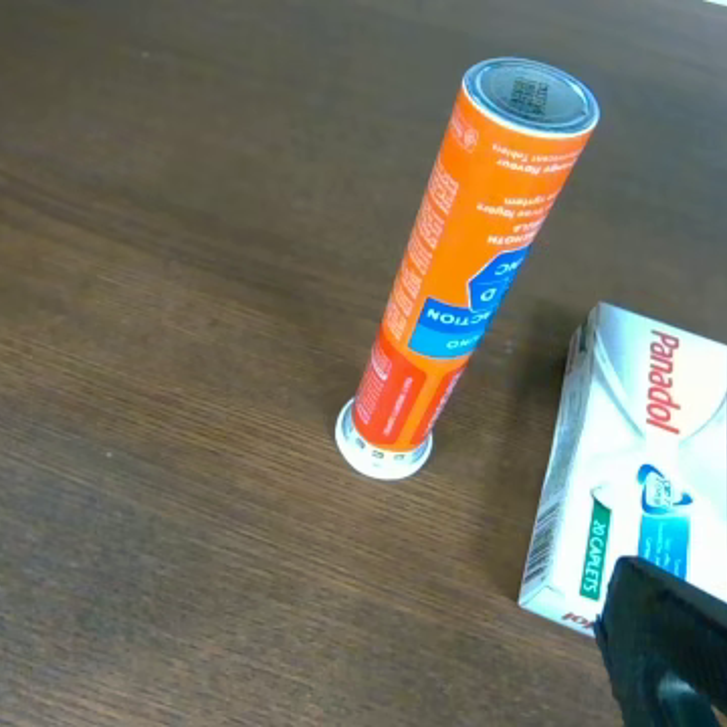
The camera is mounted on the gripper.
Prompt: Turn this picture through a half turn: is the orange cylindrical tube then on the left or right of it?
Response: Left.

Prompt: To keep the orange cylindrical tube in view, which half of the photo should you cover, the left or right?
Response: Left.

